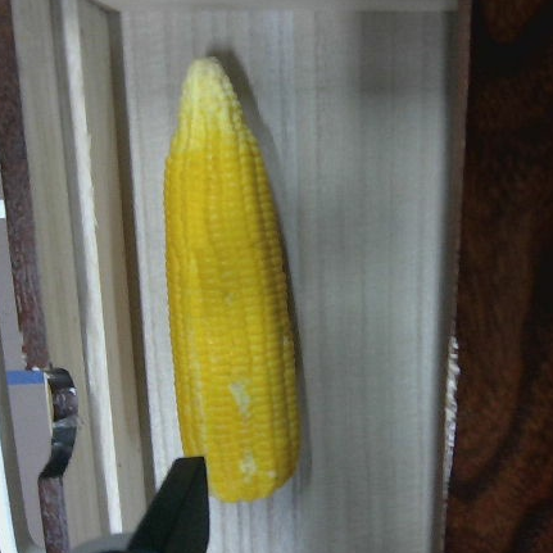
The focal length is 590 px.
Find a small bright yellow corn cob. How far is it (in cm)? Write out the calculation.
Location: (230, 327)
Opposite edges: (205, 60), (247, 499)
Apparent size = sqrt((247 - 205)**2 + (499 - 60)**2) = 441 px
True size ~ 17.7 cm
Distance from the camera = focal length * true size / apparent size = 590 * 17.7 / 441 = 23.7 cm
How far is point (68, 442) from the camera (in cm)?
22.2
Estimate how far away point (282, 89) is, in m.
0.26
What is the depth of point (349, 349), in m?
0.28
